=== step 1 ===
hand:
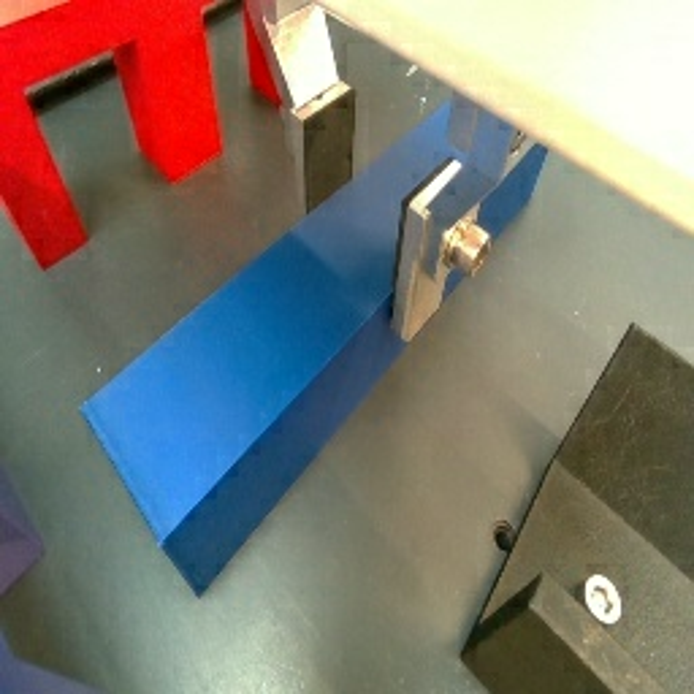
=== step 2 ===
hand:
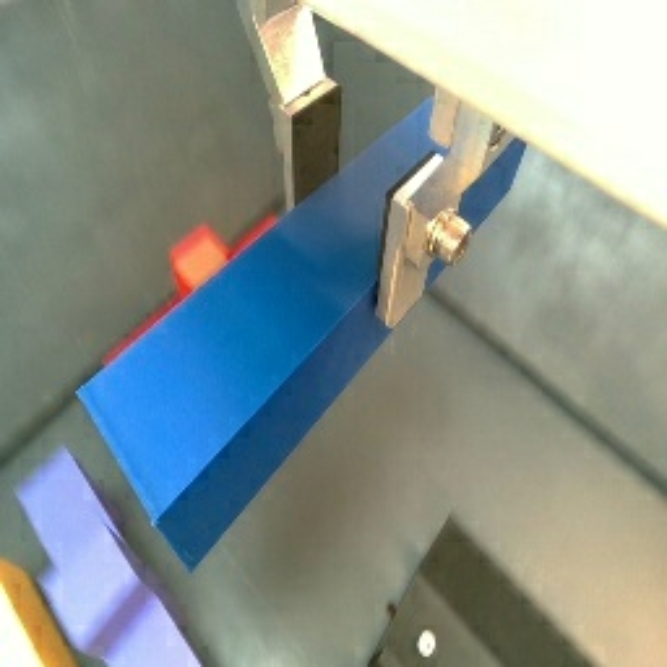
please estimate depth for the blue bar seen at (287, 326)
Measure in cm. 13.2 cm
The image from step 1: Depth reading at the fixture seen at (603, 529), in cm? 12.9 cm
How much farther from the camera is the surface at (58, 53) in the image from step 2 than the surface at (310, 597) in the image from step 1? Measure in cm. 17.6 cm
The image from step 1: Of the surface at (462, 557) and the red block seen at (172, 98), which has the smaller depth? the surface at (462, 557)
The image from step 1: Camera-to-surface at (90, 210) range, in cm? 19.3 cm
